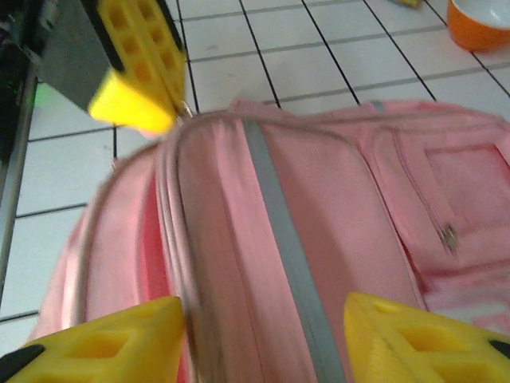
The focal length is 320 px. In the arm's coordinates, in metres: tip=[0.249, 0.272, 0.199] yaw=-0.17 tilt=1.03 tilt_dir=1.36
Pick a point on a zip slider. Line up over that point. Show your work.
Zip slider: pixel (449, 233)
Spot straight below the gripper: (247, 362)
Gap right in the picture ≈ 0.138 m
Gap up in the picture ≈ 0.072 m
Picture right, in the arm's axes = (cos(yaw), sin(yaw)) = (cos(-0.17), sin(-0.17)) = (0.986, -0.169)
Picture up, in the arm's axes = (-sin(yaw), cos(yaw)) = (0.169, 0.986)
Move = gap right × picture right + gap up × picture up = 0.138 × (0.986, -0.169) + 0.072 × (0.169, 0.986) = (0.148, 0.048) m
New position = tip + move = (0.249, 0.272) + (0.148, 0.048) = (0.397, 0.320) m
Length of the move = √(0.148² + 0.048²) = 0.156 m
Lined up already (within 0.02 m)? 0.156 ≥ 0.02, so no
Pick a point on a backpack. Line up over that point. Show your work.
Backpack: pixel (392, 235)
Spot straight below the gripper: (247, 362)
Gap right in the picture ≈ 0.090 m
Gap up in the picture ≈ 0.064 m
Picture right, in the arm's axes = (cos(yaw), sin(yaw)) = (cos(-0.17), sin(-0.17)) = (0.986, -0.169)
Picture up, in the arm's axes = (-sin(yaw), cos(yaw)) = (0.169, 0.986)
Move = gap right × picture right + gap up × picture up = 0.090 × (0.986, -0.169) + 0.064 × (0.169, 0.986) = (0.100, 0.048) m
New position = tip + move = (0.249, 0.272) + (0.100, 0.048) = (0.349, 0.320) m
Length of the move = √(0.100² + 0.048²) = 0.111 m
Lined up already (within 0.02 m)? 0.111 ≥ 0.02, so no
